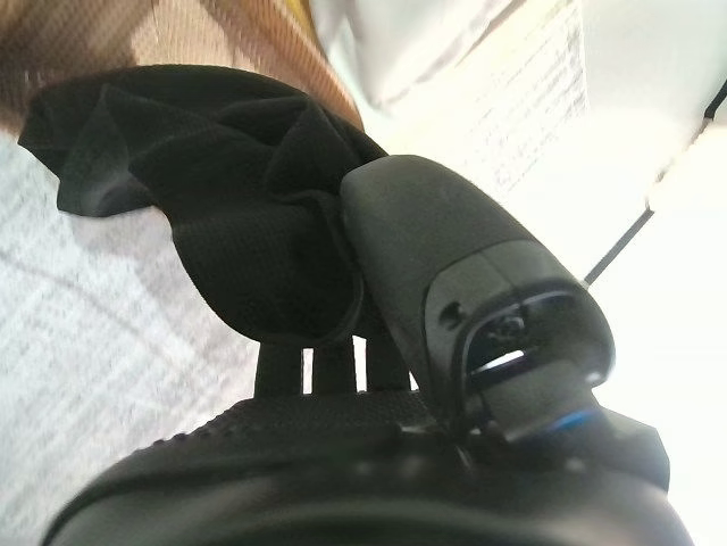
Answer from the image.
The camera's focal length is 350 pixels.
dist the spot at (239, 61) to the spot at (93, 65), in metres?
0.190 m.
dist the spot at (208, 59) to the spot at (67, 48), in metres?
0.169 m.
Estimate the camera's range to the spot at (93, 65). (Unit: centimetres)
44.9 cm.
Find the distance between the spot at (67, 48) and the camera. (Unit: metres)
0.428 m.
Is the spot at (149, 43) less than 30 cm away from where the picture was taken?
No.
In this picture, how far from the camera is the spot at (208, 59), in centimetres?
51.7 cm.
